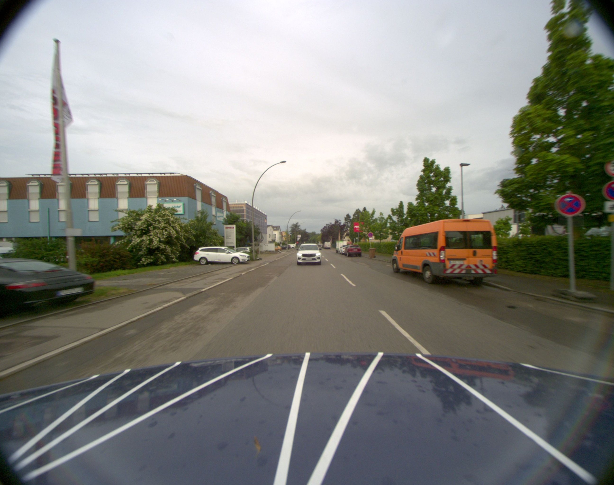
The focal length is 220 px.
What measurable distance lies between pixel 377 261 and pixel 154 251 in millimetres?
20188

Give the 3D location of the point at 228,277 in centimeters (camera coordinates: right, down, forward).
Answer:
(-416, 173, 1129)

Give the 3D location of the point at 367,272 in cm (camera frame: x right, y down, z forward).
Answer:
(369, 169, 1328)

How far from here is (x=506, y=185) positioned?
941 cm

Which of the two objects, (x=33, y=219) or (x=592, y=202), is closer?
(x=592, y=202)

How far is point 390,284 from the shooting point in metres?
9.22

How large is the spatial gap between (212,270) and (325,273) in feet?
24.4

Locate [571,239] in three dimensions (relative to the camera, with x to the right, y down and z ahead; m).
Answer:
(9.97, -0.22, 8.15)

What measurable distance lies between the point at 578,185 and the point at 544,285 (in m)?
3.84

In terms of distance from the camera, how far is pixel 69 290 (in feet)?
17.2

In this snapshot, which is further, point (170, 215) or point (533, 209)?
point (170, 215)

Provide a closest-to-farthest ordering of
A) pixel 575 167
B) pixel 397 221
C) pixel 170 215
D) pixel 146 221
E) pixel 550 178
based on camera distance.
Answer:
pixel 575 167 → pixel 550 178 → pixel 146 221 → pixel 170 215 → pixel 397 221

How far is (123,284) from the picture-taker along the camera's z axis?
9308mm

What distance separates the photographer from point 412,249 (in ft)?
35.5

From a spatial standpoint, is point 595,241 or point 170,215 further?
point 170,215

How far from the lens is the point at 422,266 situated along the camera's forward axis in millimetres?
9117

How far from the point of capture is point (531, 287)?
8.18m

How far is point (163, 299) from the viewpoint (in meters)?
6.89

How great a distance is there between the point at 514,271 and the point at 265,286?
37.8ft

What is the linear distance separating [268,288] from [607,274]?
448 inches

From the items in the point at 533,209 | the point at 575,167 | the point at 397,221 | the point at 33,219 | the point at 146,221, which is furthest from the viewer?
the point at 33,219

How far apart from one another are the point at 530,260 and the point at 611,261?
2518 mm

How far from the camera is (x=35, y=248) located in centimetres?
2107
